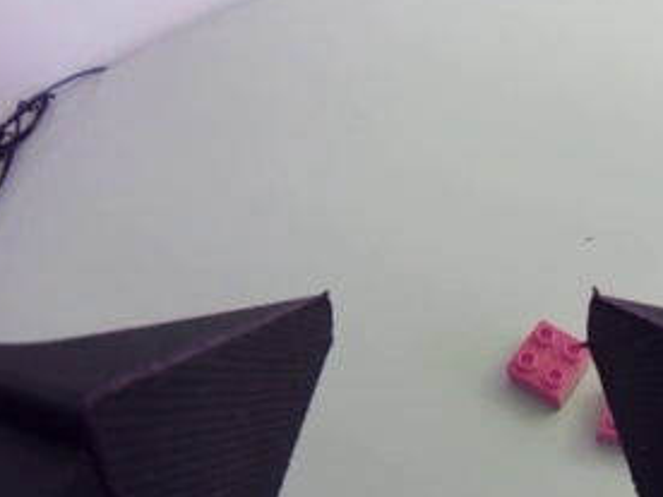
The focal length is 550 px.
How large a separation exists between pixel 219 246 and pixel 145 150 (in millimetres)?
177

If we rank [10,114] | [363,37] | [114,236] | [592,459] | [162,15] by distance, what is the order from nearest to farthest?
[592,459], [114,236], [363,37], [162,15], [10,114]

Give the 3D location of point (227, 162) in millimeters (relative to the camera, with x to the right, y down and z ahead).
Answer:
(-89, -69, 450)

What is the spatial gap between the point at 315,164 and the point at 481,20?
206mm

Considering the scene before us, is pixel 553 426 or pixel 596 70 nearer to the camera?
pixel 553 426

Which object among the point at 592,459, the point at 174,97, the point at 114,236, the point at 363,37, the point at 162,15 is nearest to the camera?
the point at 592,459

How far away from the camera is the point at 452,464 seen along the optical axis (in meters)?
0.25

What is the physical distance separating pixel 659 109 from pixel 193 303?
13.92 inches

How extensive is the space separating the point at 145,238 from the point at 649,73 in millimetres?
418

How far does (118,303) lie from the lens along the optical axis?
0.40 meters

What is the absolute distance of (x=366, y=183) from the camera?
14.90 inches

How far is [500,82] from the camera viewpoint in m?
0.39

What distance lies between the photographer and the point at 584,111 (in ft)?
1.13

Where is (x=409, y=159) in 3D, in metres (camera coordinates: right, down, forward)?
(0.055, -0.062, 0.378)

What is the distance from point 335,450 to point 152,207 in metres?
0.27

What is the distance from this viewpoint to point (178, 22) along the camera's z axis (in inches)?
25.55

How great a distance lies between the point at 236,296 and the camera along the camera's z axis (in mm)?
362

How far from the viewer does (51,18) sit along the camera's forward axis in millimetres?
604

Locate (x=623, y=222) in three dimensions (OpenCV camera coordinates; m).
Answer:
(0.170, -0.012, 0.287)

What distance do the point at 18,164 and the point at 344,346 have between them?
0.53 m

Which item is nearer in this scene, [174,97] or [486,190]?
[486,190]

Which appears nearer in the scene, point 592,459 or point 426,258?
point 592,459

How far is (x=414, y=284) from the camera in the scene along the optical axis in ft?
1.04
